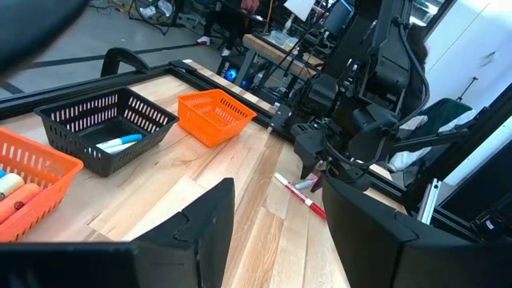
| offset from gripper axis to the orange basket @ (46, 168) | left: 9.0 in and down: 2.2 in |
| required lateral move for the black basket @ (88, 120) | left |
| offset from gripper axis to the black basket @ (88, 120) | left: 10.3 in and down: 1.5 in |
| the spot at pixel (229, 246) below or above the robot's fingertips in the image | below |
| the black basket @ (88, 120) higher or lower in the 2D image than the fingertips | higher |
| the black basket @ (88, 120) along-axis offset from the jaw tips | 10.7 in |
